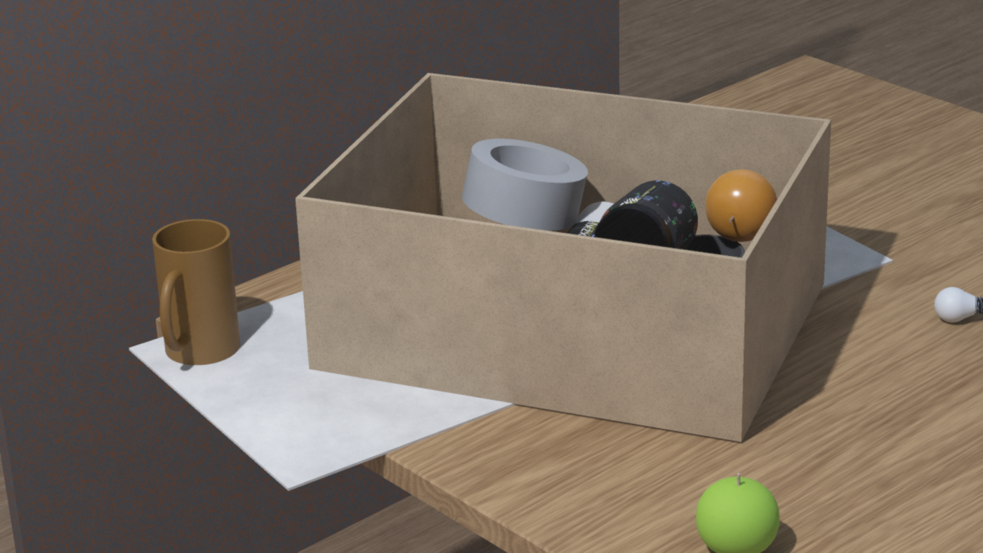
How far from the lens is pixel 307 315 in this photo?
1.93m

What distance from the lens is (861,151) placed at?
234.4cm

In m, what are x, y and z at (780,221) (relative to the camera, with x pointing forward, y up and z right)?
(1.844, 0.047, 0.245)

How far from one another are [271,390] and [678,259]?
0.40 metres

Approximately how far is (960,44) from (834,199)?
2.11m

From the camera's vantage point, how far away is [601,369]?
72.39 inches

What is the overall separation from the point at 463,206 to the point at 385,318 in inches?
11.84

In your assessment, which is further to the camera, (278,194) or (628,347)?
(278,194)

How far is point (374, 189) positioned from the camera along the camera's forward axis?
2.02 m

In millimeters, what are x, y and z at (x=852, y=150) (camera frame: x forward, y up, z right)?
(2346, 136, 390)

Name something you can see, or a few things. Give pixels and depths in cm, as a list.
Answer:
- jar [651, 217]: 183.5 cm
- mug [196, 291]: 193.1 cm

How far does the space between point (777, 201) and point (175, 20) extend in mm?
813

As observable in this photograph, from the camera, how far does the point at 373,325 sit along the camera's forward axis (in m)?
1.91

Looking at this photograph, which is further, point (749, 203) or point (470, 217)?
point (470, 217)

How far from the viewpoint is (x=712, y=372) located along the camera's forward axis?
70.89 inches

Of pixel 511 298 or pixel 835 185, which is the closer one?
pixel 511 298

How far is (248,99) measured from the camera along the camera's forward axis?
8.089ft

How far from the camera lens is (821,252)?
2.04 metres
